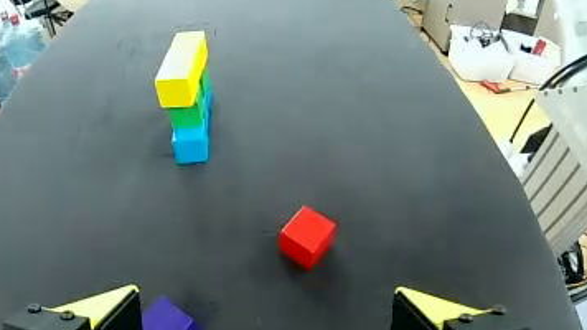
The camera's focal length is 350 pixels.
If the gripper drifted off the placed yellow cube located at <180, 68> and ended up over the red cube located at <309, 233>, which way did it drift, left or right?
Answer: right
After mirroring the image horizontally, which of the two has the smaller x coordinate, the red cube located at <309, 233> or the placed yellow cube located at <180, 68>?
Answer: the red cube
